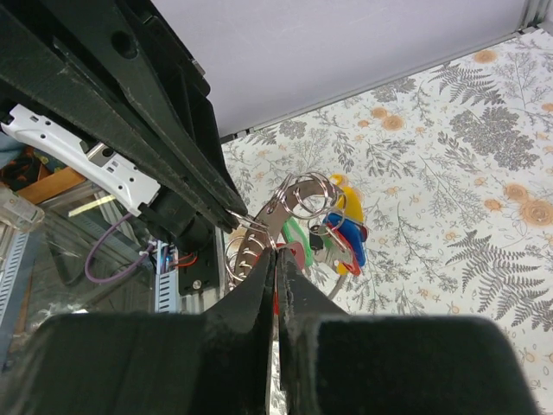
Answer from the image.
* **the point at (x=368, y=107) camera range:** 674 mm
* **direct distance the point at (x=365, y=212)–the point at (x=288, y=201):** 411 mm
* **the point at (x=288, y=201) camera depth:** 161 mm
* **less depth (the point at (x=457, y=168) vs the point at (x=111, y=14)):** The point at (x=111, y=14)
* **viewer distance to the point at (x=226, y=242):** 595 mm
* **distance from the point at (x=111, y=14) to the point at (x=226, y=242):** 492 mm
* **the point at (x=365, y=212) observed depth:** 549 mm
